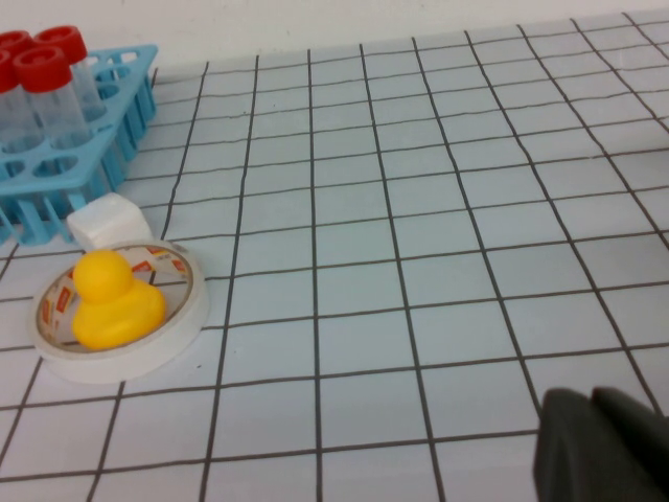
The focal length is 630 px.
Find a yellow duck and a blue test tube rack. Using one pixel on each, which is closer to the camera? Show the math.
Yellow duck: at (121, 309), depth ≈ 29.7 cm
Blue test tube rack: at (47, 182), depth ≈ 33.8 cm
Compare the depths: 29.7 < 33.8
Closer to the camera: yellow duck
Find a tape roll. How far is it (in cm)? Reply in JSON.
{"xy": [159, 258], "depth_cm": 34.0}
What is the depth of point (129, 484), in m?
0.25
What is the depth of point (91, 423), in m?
0.28
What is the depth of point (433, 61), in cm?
50.9
